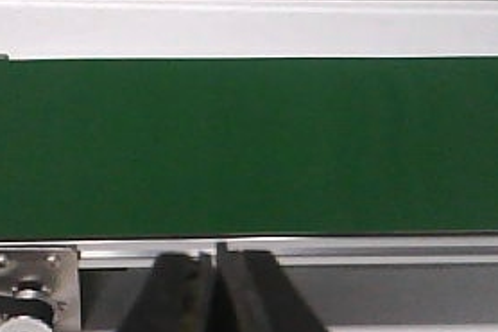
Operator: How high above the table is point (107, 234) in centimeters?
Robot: 6.9
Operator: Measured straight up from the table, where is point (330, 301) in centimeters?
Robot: 0.0
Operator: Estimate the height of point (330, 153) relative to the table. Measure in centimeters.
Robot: 6.8
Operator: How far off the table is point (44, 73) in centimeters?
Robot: 6.8
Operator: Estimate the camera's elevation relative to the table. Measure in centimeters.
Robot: 39.7
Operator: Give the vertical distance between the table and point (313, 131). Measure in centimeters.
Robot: 6.8
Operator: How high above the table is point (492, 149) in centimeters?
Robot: 6.9
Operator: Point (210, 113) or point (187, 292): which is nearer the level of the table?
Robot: point (210, 113)
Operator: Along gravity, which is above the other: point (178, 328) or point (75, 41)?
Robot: point (178, 328)
